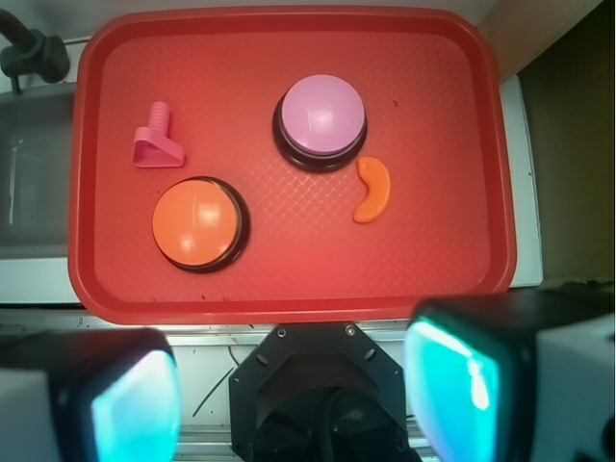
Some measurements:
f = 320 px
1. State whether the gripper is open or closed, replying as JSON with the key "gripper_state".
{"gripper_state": "open"}
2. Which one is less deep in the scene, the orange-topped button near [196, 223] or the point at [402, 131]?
the orange-topped button near [196, 223]
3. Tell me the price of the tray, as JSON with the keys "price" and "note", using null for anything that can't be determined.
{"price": null, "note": "The tray's price can't be told from the photo."}
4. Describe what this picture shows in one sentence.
A red tray beside a sink holds two round push buttons, one orange and one pink, along with a pink plastic bolt with a triangular head and a curved orange piece, with a gripper visible at the bottom edge.
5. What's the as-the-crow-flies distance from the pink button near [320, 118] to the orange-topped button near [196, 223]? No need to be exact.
13 centimeters
